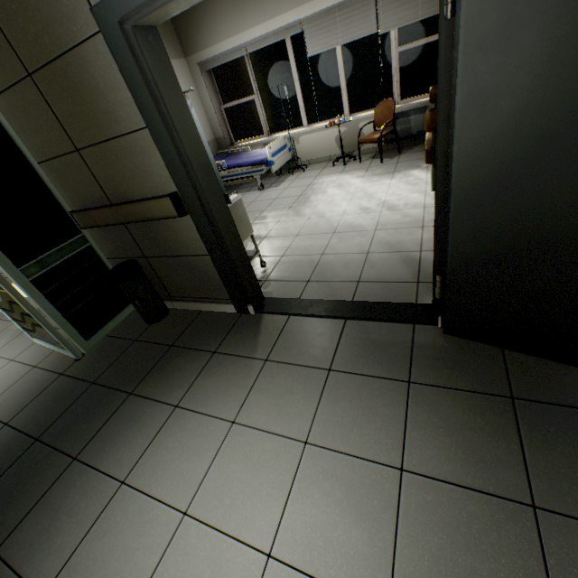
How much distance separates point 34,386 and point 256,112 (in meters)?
6.44

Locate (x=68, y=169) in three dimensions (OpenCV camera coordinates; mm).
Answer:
(-1849, -1002, 2420)

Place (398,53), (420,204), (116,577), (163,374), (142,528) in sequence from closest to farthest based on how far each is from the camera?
(116,577) < (142,528) < (163,374) < (420,204) < (398,53)

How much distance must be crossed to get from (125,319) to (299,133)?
530cm

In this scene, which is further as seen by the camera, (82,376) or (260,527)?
(82,376)

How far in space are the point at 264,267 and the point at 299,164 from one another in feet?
14.4

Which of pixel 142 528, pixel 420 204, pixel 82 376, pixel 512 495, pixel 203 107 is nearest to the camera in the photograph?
pixel 512 495

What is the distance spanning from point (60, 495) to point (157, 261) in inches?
71.9

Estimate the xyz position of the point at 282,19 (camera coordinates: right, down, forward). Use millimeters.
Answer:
(-123, -4894, 5246)

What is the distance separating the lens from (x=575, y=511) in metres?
1.13

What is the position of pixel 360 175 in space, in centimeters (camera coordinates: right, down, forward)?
(126, -199, 507)

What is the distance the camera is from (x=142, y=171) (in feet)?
7.02

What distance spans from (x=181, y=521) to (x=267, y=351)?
1.11 m

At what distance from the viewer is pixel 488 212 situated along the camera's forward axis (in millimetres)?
1338

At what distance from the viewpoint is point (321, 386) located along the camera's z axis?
188 cm

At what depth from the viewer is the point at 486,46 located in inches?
40.5

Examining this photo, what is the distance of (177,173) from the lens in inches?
78.8

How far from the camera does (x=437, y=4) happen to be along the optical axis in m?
4.42

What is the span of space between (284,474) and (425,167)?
15.5ft

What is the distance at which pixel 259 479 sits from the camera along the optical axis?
153 cm

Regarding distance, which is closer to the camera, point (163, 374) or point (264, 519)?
point (264, 519)

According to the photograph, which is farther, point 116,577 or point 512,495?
point 116,577

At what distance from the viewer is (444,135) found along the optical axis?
1336 millimetres
